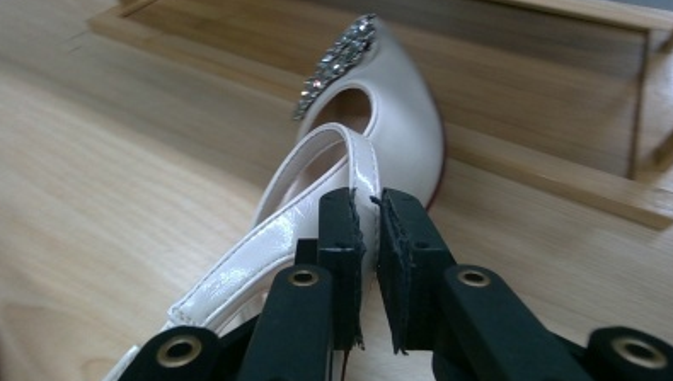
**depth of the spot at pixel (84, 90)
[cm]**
It's roughly 28.5 cm from the lens.

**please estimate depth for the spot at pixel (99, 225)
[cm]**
Maybe 20.4 cm.

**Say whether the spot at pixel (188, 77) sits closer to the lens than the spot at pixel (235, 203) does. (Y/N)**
N

